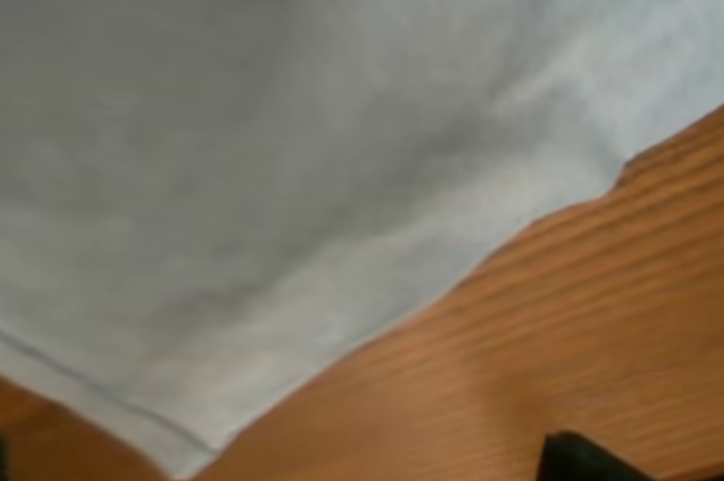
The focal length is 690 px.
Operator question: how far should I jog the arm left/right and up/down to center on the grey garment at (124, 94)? Approximately 1.1 inches left and 1.3 inches up.
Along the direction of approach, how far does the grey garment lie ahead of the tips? I'd say 2.5 inches.
